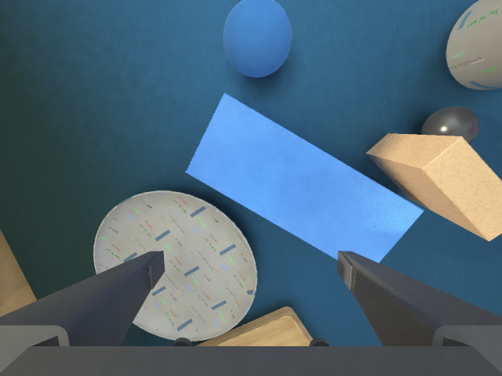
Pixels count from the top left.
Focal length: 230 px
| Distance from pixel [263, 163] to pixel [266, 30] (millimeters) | 99 |
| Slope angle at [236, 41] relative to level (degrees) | 35 |
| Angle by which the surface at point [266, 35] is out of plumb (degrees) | 67 |
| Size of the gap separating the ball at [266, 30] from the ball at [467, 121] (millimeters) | 135 |
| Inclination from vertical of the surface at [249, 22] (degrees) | 81 |
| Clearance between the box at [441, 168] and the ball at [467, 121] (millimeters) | 12 |
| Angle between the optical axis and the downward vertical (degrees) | 16 |
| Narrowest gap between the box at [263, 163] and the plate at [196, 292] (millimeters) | 26 |
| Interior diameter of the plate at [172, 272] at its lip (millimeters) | 198 |
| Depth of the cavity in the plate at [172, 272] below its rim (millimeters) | 14 |
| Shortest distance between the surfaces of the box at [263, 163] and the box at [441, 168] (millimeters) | 5 |
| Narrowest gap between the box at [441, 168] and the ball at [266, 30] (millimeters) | 115 |
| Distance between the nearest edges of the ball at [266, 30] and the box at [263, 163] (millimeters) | 22 |
